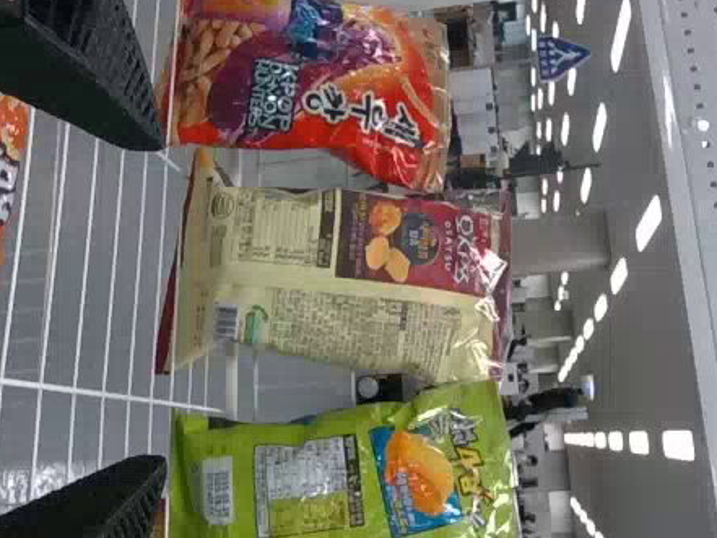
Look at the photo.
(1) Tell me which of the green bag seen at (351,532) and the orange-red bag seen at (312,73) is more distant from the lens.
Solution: The orange-red bag.
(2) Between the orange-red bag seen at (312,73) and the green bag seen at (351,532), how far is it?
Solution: Roughly 31.0 centimeters.
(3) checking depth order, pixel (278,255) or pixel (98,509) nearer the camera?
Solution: Pixel (98,509).
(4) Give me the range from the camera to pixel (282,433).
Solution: Roughly 41.1 centimeters.
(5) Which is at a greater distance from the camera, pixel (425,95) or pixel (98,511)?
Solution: Pixel (425,95).
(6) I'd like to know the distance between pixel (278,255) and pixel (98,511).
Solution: Roughly 30.3 centimeters.
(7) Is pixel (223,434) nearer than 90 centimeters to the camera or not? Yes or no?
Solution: Yes.
